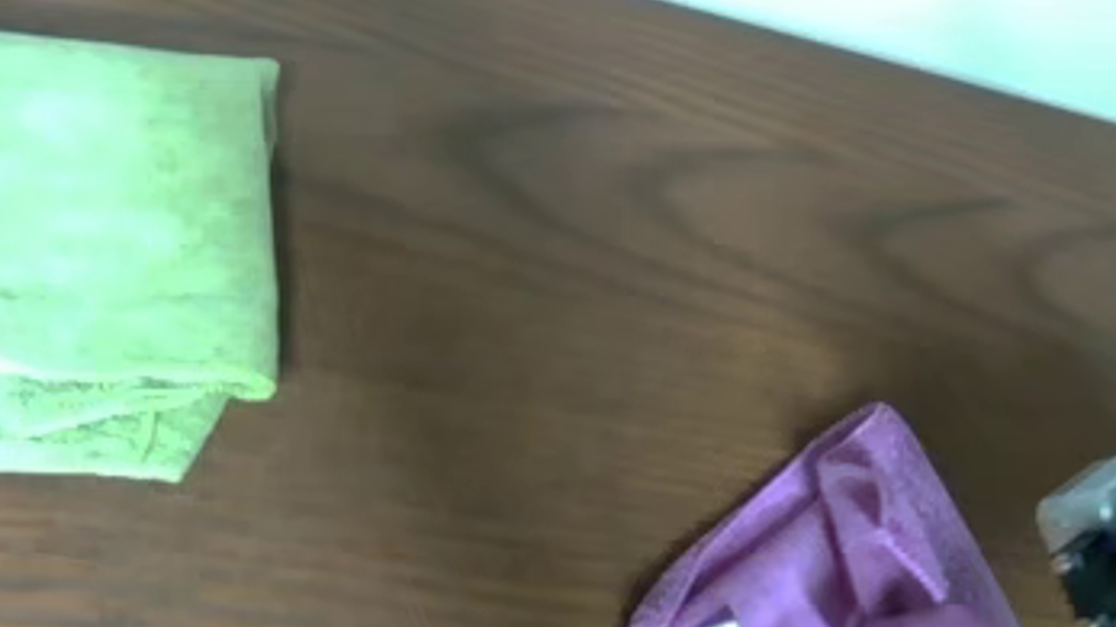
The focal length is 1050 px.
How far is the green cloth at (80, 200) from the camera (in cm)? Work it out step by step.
True span ≈ 15.1 cm
Edge pixels: (53, 471), (97, 46)
Span in pixels = √((97 − 53)² + (471 − 46)²) = 427 px
Distance from the camera = focal length × true span / span in pixels = 1050 × 15.1 / 427 = 37.1 cm
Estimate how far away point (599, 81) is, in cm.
47.8
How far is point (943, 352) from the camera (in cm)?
50.4
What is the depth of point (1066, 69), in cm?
56.5
